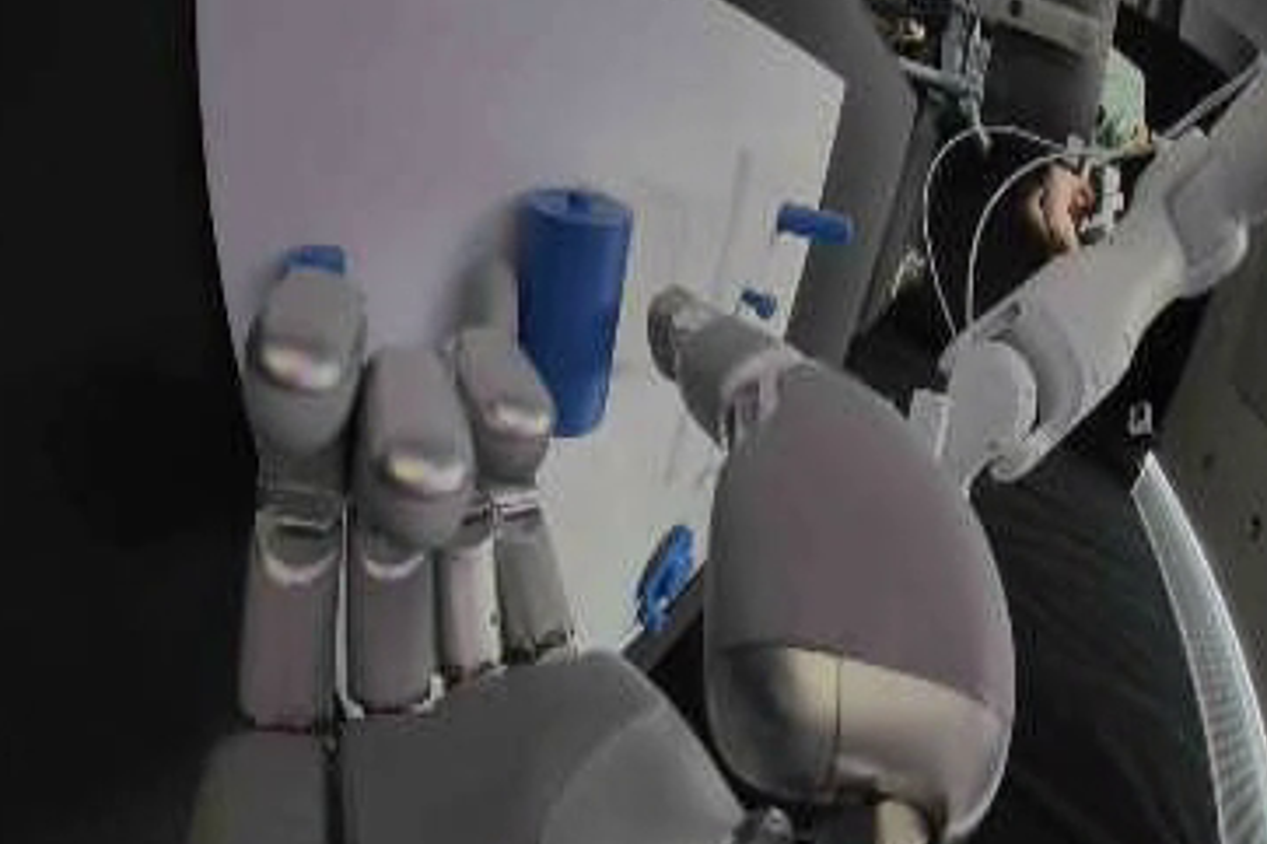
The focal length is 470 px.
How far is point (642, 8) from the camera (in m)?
0.14
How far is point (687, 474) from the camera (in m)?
0.33
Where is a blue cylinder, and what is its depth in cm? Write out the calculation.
Pixel: (572, 295)
Endpoints: (519, 313), (621, 313)
Span in pixels = 621 - 519 = 102 px
True span ≈ 3.0 cm
Distance = focal length · true span / span in pixels = 470 · 3.0 / 102 = 13.8 cm
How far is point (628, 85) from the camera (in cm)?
15.4
